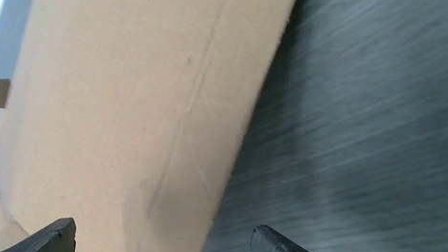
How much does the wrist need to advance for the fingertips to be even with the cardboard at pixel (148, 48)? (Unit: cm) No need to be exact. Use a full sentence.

Along the gripper's pointing direction, the cardboard at pixel (148, 48) lies ahead of the fingertips by 10 centimeters.

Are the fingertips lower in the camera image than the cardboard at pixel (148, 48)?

Yes.

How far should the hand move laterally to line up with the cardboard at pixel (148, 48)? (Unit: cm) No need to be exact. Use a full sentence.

With respect to the gripper tips, the lateral displacement of the cardboard at pixel (148, 48) is 1 centimeter left.

